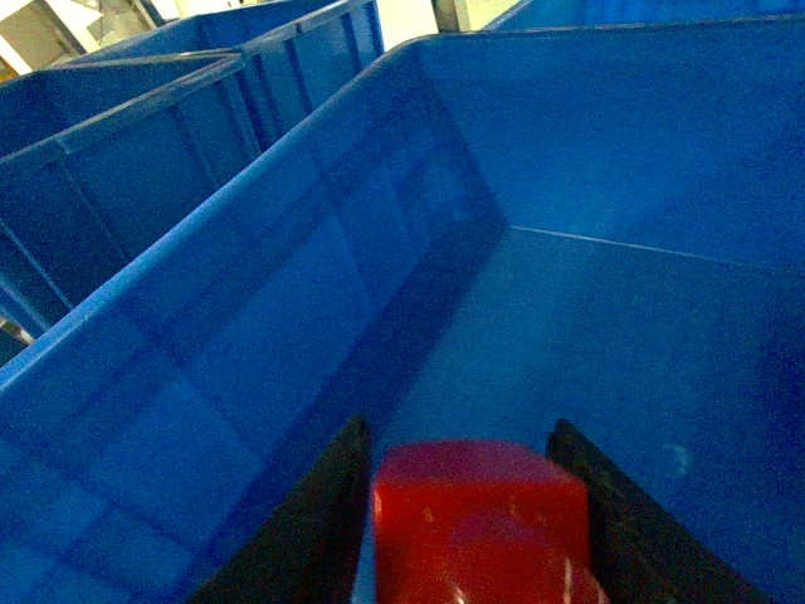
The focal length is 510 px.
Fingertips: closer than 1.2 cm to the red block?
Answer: no
